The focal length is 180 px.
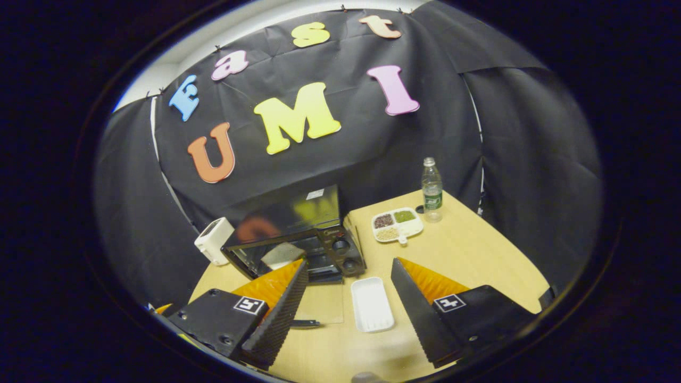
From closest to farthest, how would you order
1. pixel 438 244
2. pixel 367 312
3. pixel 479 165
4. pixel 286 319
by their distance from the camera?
1. pixel 286 319
2. pixel 367 312
3. pixel 438 244
4. pixel 479 165

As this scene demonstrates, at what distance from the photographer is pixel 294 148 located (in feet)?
2.31

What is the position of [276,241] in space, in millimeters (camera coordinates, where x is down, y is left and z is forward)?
(112, 144, 336)

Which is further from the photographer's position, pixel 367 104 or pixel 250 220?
pixel 367 104

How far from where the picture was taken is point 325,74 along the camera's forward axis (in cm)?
56.9

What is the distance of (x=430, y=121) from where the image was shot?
622mm

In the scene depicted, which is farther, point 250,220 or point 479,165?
point 479,165

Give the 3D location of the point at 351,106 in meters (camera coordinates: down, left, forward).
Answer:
(-0.423, -0.033, 0.625)

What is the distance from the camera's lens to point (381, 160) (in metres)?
0.71

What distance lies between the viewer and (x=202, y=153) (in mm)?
664

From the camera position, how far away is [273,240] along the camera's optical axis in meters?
0.34

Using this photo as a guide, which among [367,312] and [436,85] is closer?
[367,312]

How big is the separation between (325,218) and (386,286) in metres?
0.23

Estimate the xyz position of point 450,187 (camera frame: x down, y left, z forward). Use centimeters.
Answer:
(-4.6, -53.6, 74.0)

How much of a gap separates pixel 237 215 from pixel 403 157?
0.92m

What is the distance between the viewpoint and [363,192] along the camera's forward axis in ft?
2.53

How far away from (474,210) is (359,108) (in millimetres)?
890

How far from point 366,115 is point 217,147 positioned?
737mm

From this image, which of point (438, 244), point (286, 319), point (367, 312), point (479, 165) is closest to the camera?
point (286, 319)

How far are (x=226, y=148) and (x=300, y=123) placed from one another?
0.40 meters

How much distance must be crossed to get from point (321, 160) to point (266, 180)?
0.28m

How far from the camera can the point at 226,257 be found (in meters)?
0.34

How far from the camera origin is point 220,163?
69.3 centimetres
